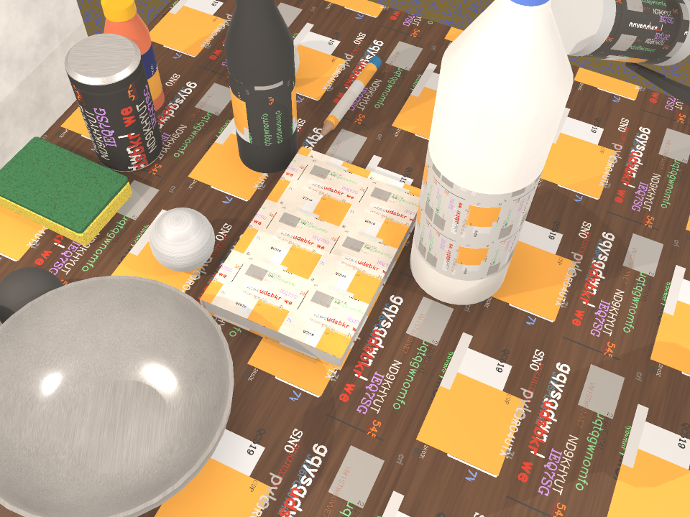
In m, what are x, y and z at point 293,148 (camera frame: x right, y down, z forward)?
(-0.051, -0.108, 0.758)

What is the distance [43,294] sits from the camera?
0.594m

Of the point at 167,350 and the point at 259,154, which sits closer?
the point at 167,350

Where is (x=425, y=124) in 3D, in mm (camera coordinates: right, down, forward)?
(85, -140, 806)

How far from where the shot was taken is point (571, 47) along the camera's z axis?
0.597 meters

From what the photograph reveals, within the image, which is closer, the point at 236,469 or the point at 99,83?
the point at 236,469

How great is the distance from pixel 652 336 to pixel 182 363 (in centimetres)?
40.1

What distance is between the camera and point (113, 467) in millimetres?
589

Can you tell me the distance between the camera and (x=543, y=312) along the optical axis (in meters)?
0.679

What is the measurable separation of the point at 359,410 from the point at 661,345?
26.8 centimetres

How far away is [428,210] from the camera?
23.99 inches

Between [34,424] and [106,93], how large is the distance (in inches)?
11.18

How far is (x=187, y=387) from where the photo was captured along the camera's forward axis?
0.619 metres

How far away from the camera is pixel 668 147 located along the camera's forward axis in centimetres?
79.4

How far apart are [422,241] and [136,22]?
344mm

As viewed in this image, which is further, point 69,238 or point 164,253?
point 69,238

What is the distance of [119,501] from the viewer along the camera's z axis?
22.13 inches
